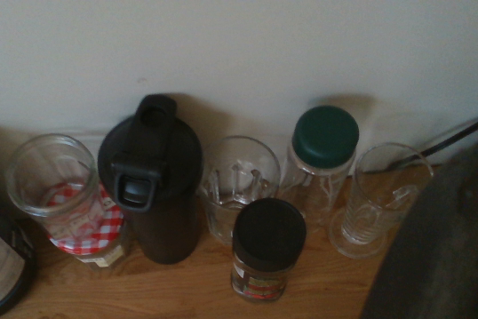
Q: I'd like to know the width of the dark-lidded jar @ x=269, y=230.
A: 5.9 centimetres
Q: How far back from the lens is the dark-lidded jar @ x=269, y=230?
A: 48.4 centimetres
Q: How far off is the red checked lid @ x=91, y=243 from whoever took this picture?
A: 55.3 centimetres
